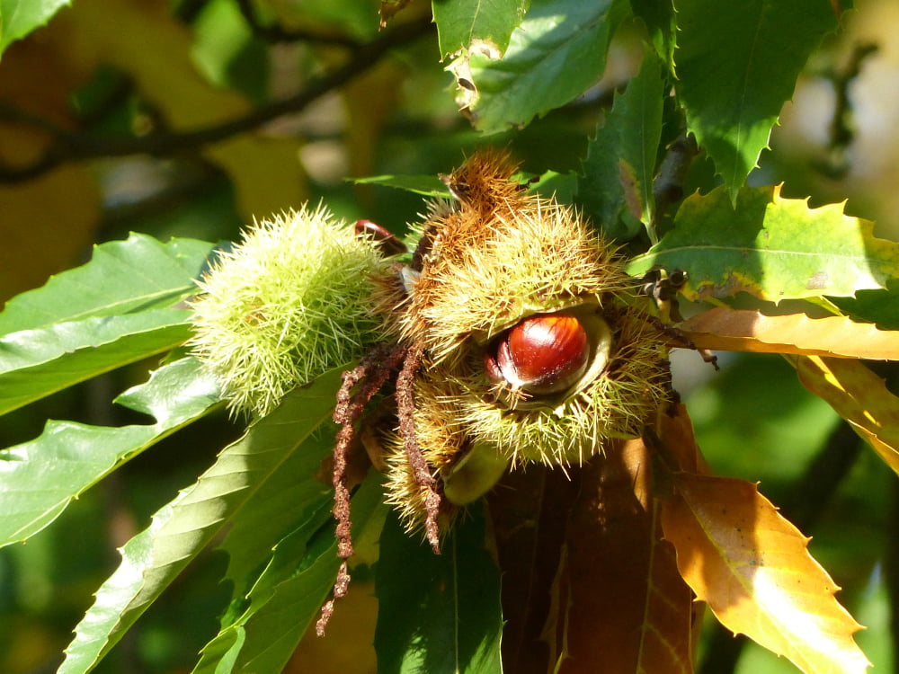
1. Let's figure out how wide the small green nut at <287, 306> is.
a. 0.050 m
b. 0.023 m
a
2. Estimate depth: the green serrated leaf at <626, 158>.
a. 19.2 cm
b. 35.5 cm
b
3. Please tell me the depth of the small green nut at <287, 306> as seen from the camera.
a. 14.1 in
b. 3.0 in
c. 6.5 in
a
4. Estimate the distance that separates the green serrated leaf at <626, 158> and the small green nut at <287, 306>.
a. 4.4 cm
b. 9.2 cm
b
